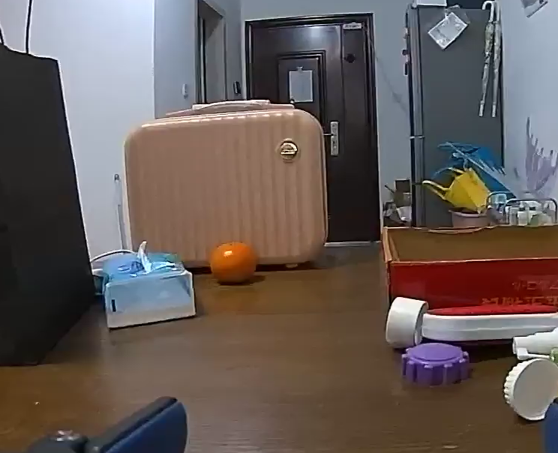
Query: What depth does the camera see the tissue pack at pixel (149,289) at? Use meters. Roughly is fine. Reply in plain English.
Result: About 0.61 metres from the camera.
Query: In terms of depth, which comes first from the camera: point (193,92) or the purple cap at pixel (436,365)? Reply in plain English.
Result: The purple cap at pixel (436,365), I think.
Query: I'd like the distance from the camera to the red cardboard box at pixel (535,281). Use meters. Roughly is fine. Reply in plain English.
Result: The camera is 0.49 metres from the red cardboard box at pixel (535,281).
